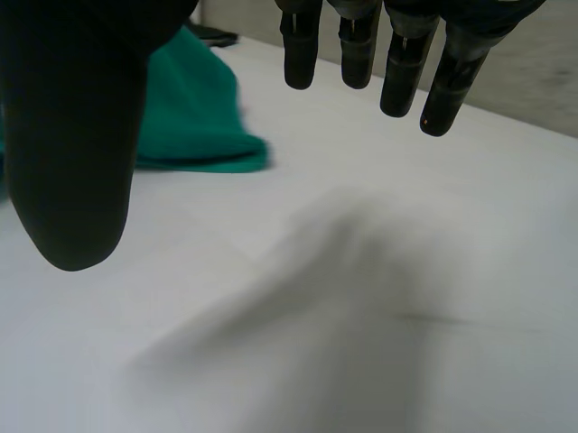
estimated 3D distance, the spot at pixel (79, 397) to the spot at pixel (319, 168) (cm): 23.4
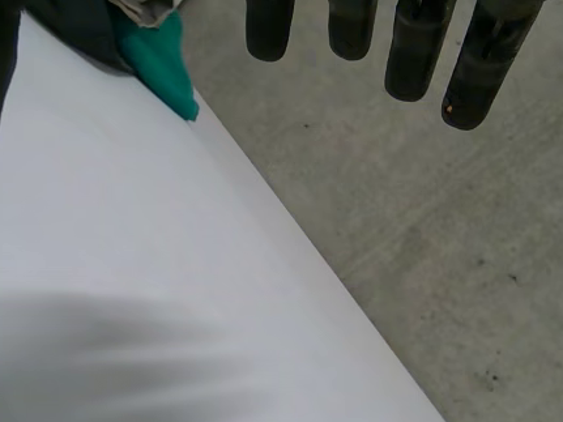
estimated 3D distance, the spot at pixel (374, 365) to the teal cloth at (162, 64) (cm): 42.8
